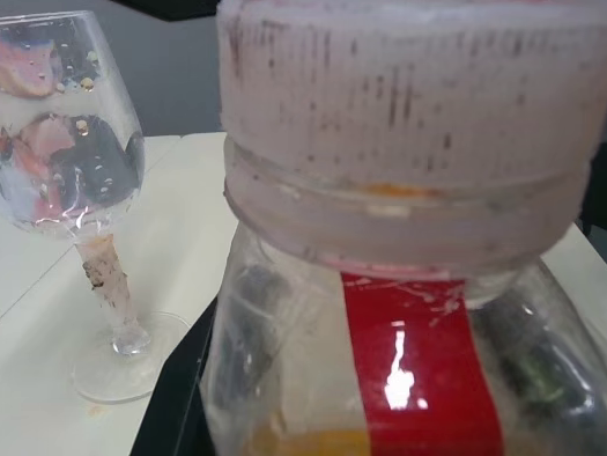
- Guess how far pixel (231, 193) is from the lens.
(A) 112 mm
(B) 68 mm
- (B)
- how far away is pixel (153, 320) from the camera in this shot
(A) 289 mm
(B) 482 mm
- (A)
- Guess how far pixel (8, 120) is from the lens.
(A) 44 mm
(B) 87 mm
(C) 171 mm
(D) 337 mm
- (C)
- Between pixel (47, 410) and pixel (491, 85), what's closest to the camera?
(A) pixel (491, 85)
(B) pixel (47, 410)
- (A)
